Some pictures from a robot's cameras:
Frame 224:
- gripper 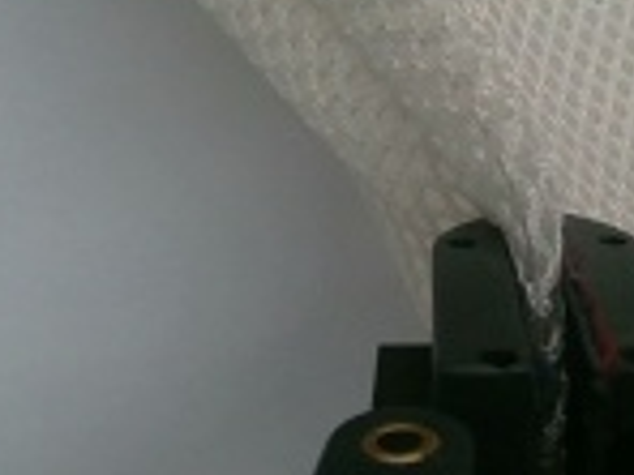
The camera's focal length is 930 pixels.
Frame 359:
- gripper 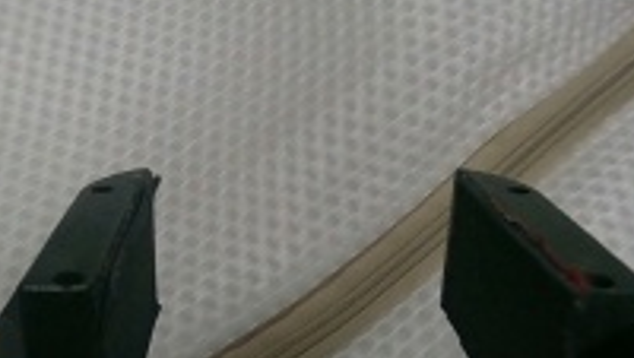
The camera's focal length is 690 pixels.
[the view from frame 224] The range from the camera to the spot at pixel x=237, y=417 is 15.2 cm.
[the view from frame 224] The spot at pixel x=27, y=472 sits 14.8 cm from the camera.
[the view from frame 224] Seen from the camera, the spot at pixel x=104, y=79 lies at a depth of 18.7 cm.
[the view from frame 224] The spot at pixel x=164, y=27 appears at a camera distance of 19.4 cm.
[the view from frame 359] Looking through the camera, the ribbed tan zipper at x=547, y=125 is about 17.9 cm away.
